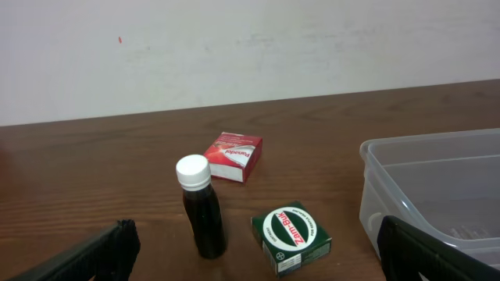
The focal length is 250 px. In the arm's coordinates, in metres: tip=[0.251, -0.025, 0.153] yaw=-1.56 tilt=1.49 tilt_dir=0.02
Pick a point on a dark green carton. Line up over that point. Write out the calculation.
Dark green carton: at (294, 240)
Spot straight below the gripper: below the image
Error right in the image ≈ 0.036 m
Error up in the image ≈ 0.100 m
Image right, in the arm's axes = (cos(yaw), sin(yaw)) = (cos(-1.56), sin(-1.56)) = (0.011, -1.000)
Image up, in the arm's axes = (-sin(yaw), cos(yaw)) = (1.000, 0.011)
Move = error right × image right + error up × image up = 0.036 × (0.011, -1.000) + 0.100 × (1.000, 0.011) = (0.100, -0.035) m
Target = tip + move = (0.251, -0.025) + (0.100, -0.035) = (0.351, -0.060) m
Distance to move = √(0.100² + (-0.035)²) = 0.106 m
Lined up already (within 0.02 m)? 0.106 ≥ 0.02, so no
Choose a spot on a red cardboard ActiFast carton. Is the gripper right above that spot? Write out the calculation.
Red cardboard ActiFast carton: at (233, 153)
Spot straight below the gripper: below the image
Error right in the image ≈ -0.034 m
Error up in the image ≈ 0.247 m
Image right, in the arm's axes = (cos(yaw), sin(yaw)) = (cos(-1.56), sin(-1.56)) = (0.011, -1.000)
Image up, in the arm's axes = (-sin(yaw), cos(yaw)) = (1.000, 0.011)
Move = error right × image right + error up × image up = -0.034 × (0.011, -1.000) + 0.247 × (1.000, 0.011) = (0.247, 0.037) m
Target = tip + move = (0.251, -0.025) + (0.247, 0.037) = (0.498, 0.012) m
Distance to move = √(0.247² + 0.037²) = 0.250 m
Lined up (within 0.02 m)? 0.250 ≥ 0.02, so no
